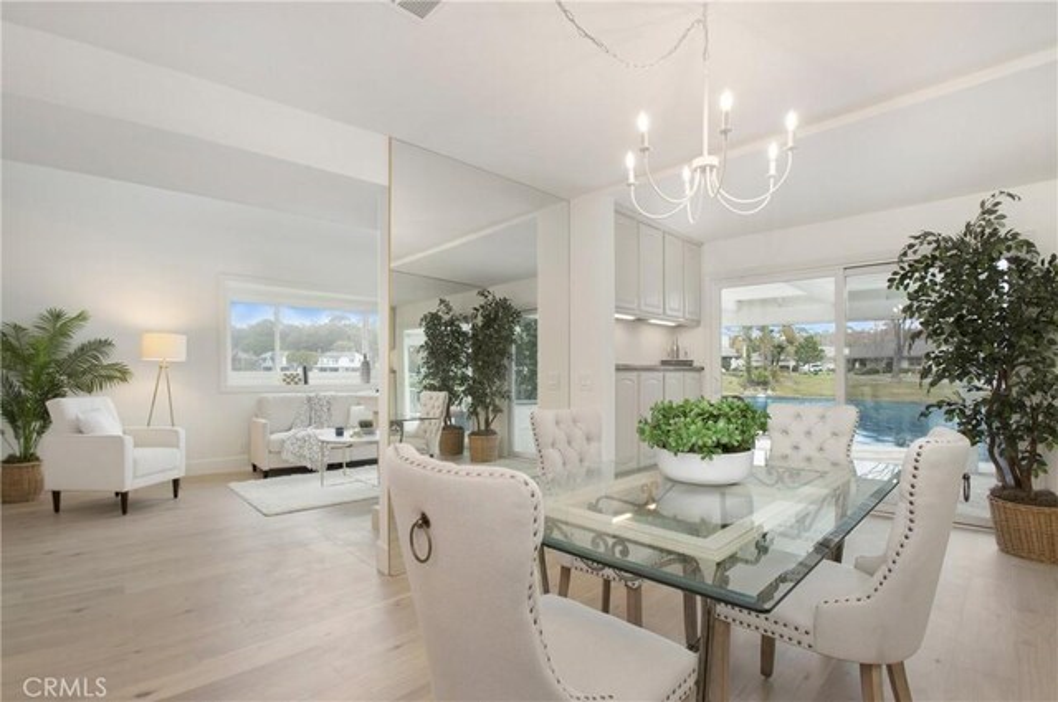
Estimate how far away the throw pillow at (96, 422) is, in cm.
418.0
